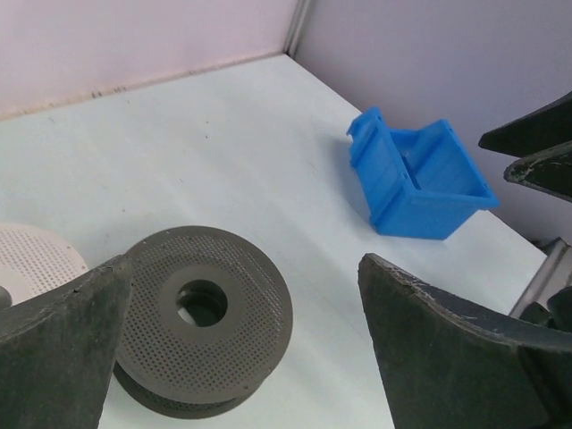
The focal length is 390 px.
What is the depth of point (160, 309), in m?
0.385
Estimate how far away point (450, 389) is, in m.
0.084
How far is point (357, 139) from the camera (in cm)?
69.9
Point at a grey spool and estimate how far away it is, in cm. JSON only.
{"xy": [197, 359], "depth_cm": 36.3}
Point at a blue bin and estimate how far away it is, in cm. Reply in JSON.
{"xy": [400, 174], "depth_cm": 55.3}
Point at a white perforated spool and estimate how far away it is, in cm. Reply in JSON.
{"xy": [11, 255], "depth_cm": 38.2}
